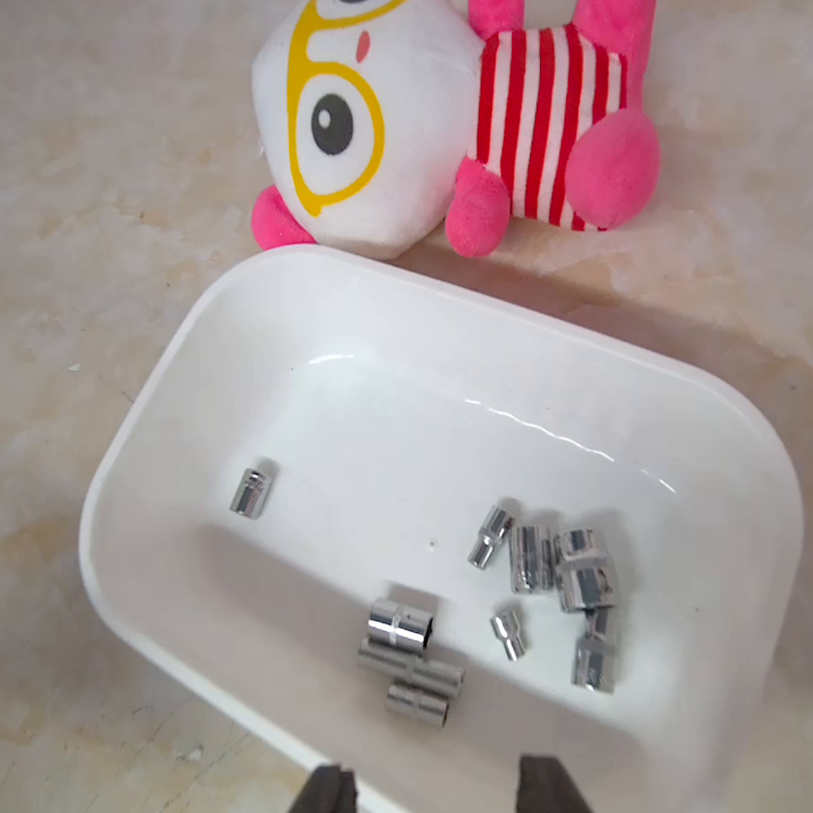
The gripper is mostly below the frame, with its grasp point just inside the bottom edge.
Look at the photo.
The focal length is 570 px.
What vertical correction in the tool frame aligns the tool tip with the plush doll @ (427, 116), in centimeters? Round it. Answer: Up: 11 cm
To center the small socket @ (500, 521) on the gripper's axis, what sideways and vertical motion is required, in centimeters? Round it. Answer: Right: 3 cm / down: 4 cm
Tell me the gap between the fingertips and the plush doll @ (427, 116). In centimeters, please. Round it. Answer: Roughly 25 cm
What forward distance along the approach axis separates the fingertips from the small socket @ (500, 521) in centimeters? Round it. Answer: Roughly 16 cm
